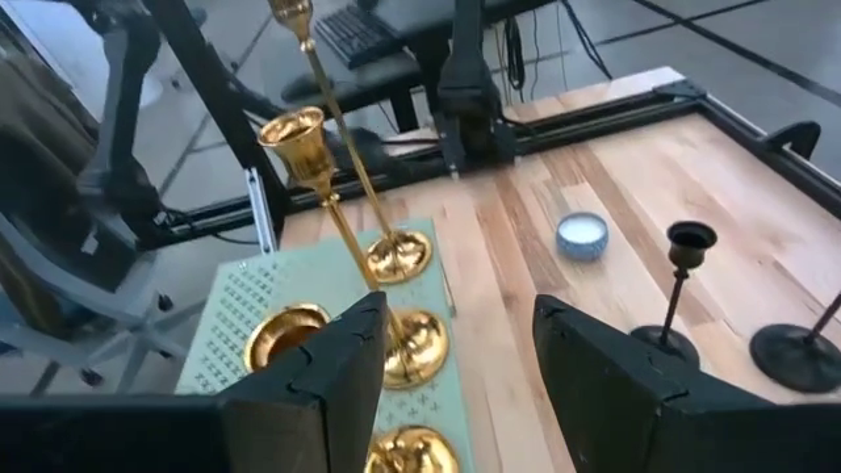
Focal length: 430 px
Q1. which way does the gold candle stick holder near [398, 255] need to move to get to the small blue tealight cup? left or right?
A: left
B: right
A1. B

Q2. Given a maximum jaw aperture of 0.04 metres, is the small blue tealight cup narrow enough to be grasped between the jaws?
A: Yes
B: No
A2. B

